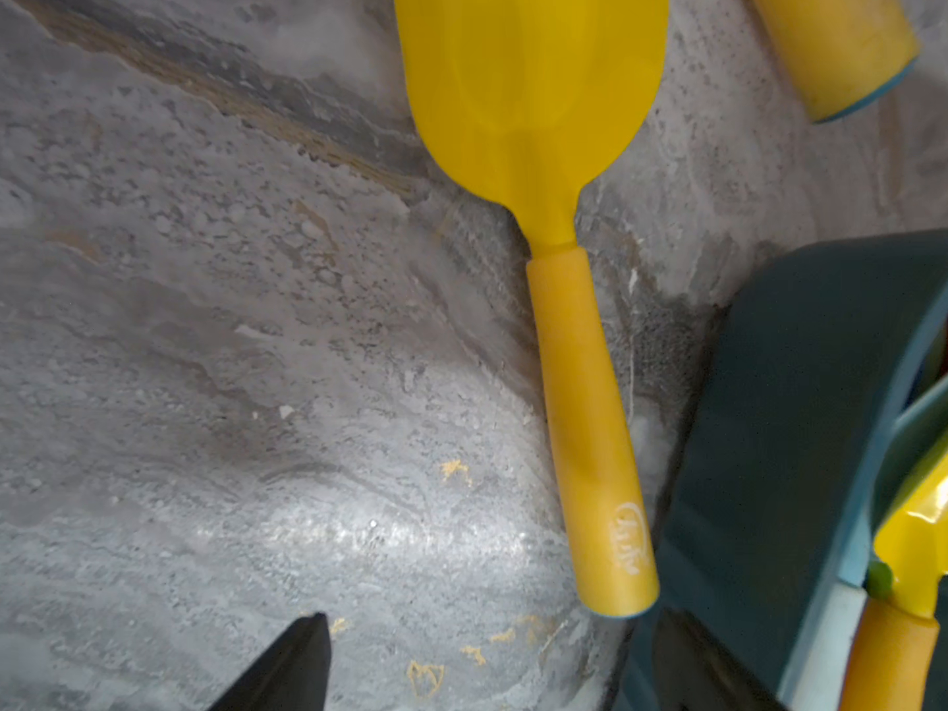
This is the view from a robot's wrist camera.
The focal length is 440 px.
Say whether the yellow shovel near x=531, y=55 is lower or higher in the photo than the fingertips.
In the photo, the yellow shovel near x=531, y=55 appears higher than the fingertips.
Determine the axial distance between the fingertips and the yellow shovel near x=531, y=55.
It's 6.2cm.
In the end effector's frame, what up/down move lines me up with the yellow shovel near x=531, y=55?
It's 10.5cm up.
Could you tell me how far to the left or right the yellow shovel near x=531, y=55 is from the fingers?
Roughly 0.9cm to the right.
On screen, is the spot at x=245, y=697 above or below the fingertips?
The spot at x=245, y=697 appears below the fingertips in the picture.
